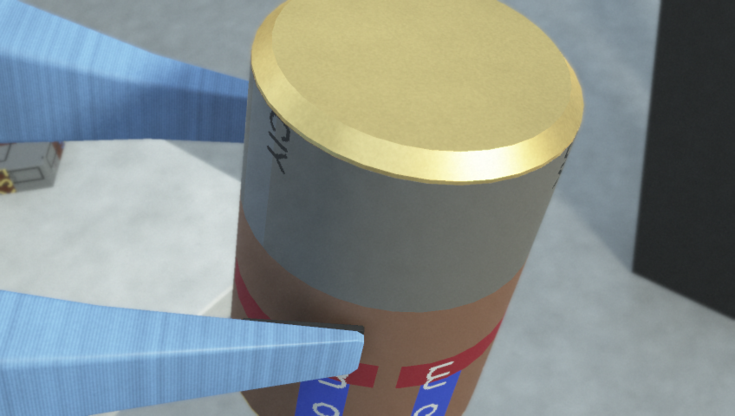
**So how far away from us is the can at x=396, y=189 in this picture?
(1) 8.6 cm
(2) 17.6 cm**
2

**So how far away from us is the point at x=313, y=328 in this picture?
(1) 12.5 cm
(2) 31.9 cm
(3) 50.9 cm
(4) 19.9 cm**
4

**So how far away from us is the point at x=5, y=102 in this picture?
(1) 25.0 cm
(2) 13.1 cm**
1

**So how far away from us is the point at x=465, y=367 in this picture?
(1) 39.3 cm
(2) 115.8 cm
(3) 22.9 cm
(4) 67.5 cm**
3

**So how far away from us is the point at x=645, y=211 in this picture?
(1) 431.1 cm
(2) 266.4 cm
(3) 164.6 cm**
3

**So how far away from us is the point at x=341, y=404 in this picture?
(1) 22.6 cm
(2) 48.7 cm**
1

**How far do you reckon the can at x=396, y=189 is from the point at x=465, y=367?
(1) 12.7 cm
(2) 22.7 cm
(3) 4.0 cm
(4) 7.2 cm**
4

